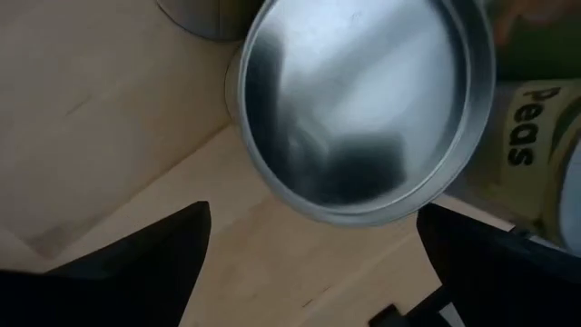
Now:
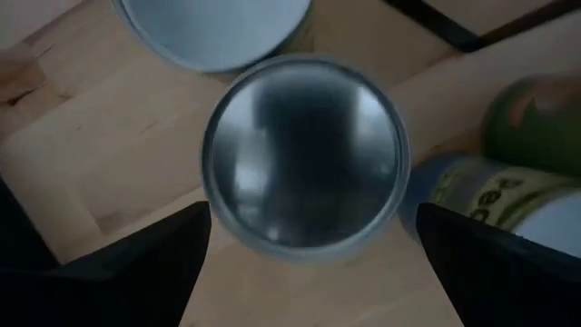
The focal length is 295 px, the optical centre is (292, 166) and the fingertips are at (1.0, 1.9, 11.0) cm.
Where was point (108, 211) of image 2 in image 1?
[39, 230]
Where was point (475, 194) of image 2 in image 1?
[507, 115]
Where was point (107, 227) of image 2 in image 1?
[47, 250]
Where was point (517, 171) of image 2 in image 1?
[540, 83]
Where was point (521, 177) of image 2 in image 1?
[554, 86]
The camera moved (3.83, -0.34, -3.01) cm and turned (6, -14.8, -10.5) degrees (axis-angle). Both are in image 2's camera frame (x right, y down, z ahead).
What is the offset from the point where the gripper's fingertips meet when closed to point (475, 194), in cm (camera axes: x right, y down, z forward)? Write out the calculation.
In image 1: (507, 115)
Lens distortion: small
Without the rotation = (507, 115) rotated by (-6, 14.8, 10.5) degrees = (657, 196)
Shift in x = 657 - 475 = 182 px
Pixels from centre = 657 - 292 = 365 px
Depth = (focal length · move right - pixels from centre · move ahead) / shift = (295 · 3.83 - 365 · (-3.01)) / 182 = (1129.85 - (-1098.65)) / 182 = 2228.5 / 182 = 12.2 cm
Right of the camera = (x - centre x) · depth / focal length = (475 - 292) · 12.2 / 295 = 7.6 cm
Down from the camera = (y - centre y) · depth / focal length = (194 - 166) · 12.2 / 295 = 1.2 cm
From the fingertips = (right, down, depth) - fingertips = (7.6, 1.2, 12.2) - (1.0, 1.9, 11.0) = (6.6, -0.7, 1.2) cm
Would the fingertips close on that exact spot? no
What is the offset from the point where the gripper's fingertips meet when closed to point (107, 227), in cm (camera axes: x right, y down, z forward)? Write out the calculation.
In image 1: (47, 250)
Lens distortion: small
Without the rotation = (47, 250) rotated by (-6, 14.8, 10.5) degrees = (139, 234)
Shift in x = 139 - 107 = 32 px
Pixels from centre = 139 - 292 = -153 px
Depth = (focal length · move right - pixels from centre · move ahead) / shift = (295 · 3.83 - (-153) · (-3.01)) / 32 = (1129.85 - 460.53) / 32 = 669.32 / 32 = 20.9 cm
Right of the camera ≈ -13.3 cm
Down from the camera ≈ 4.4 cm
From the fingertips = (right, down, depth) - fingertips = (-13.3, 4.4, 20.9) - (1.0, 1.9, 11.0) = (-14.3, 2.5, 9.9) cm
Would the fingertips close on that exact spot? no
